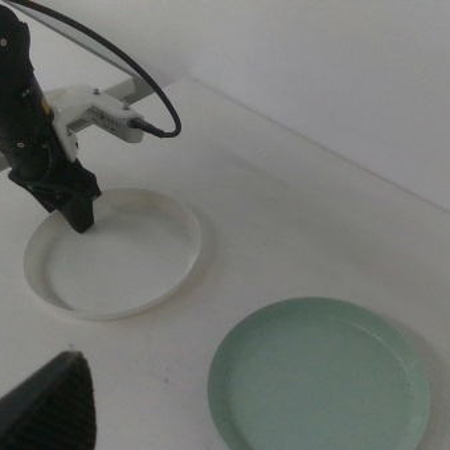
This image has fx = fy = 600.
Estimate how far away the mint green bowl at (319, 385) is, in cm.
51.3
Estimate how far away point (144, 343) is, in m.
0.562
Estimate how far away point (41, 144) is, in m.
0.550
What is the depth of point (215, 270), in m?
0.628
